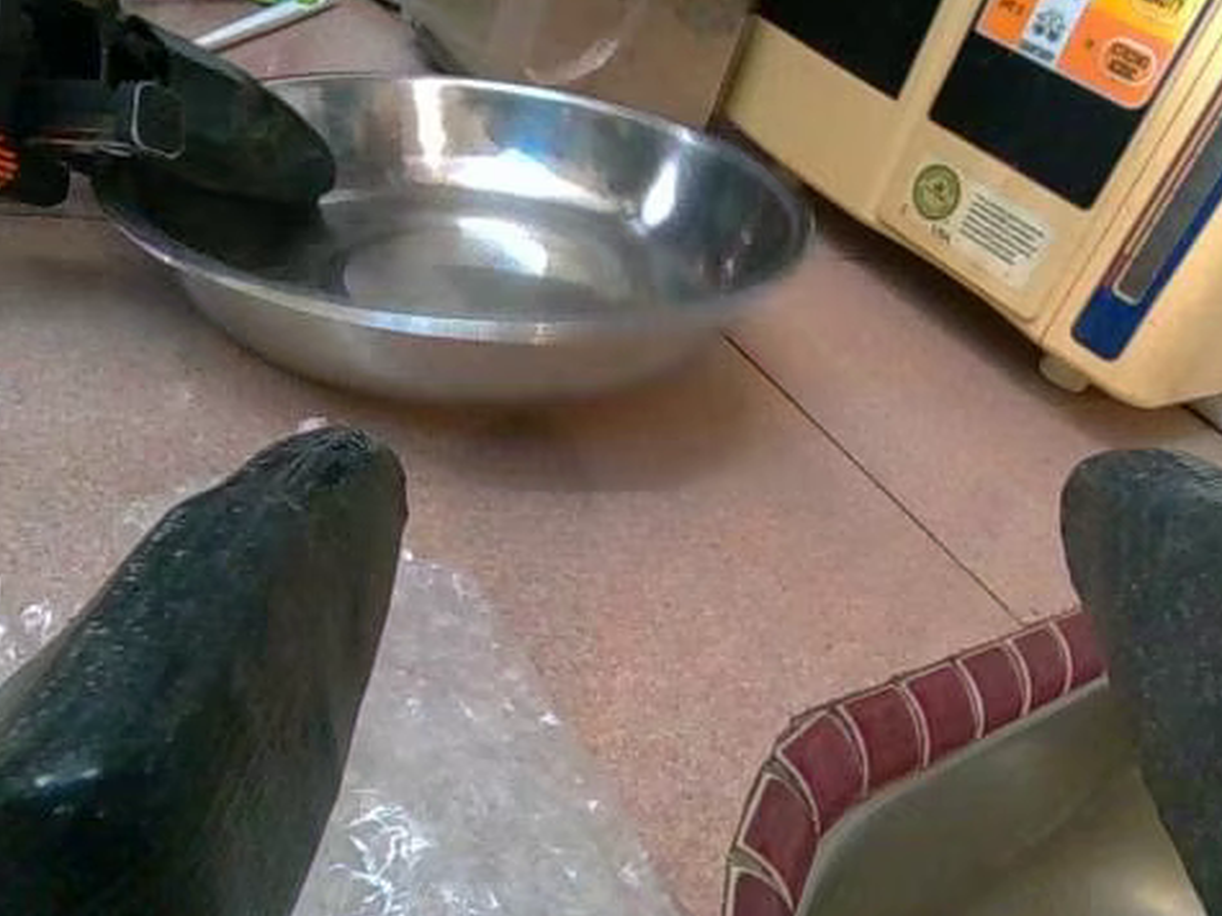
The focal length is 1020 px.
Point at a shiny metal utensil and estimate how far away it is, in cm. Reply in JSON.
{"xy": [510, 245], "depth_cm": 29.0}
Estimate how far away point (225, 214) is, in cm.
24.3
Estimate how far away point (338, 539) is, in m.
0.08
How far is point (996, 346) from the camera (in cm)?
38.6
